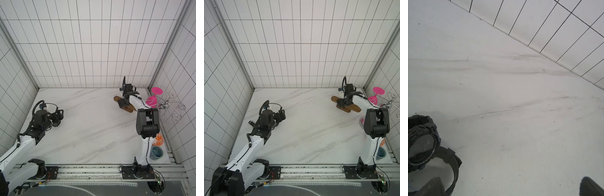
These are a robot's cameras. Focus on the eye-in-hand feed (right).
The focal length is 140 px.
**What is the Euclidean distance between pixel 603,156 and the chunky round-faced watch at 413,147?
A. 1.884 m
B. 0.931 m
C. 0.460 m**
C

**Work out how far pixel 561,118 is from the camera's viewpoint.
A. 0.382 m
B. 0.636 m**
A

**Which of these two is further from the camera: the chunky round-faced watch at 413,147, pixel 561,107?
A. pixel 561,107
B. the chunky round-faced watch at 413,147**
A

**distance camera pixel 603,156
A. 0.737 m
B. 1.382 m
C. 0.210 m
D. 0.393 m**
D

